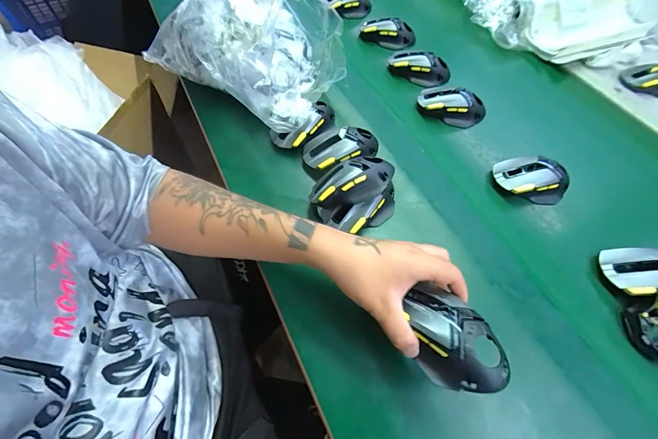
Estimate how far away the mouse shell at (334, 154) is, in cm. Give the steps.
Edges: (302, 165), (375, 136)
Real span ≈ 12.1 cm
Span in pixels = √((375 - 302)² + (165 - 136)²) = 79 px
Focal length ≈ 320 px
Distance from the camera = focal length × real span / span in pixels = 320 × 12.1 / 79 = 49.0 cm
